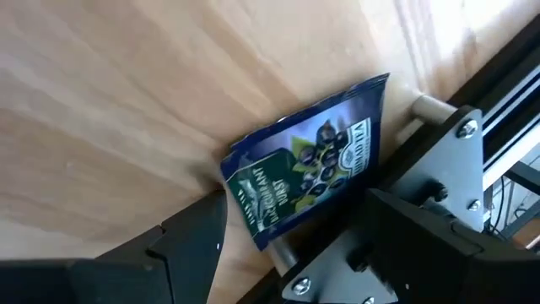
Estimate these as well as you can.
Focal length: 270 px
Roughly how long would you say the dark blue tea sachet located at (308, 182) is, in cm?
7
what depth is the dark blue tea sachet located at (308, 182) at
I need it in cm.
10
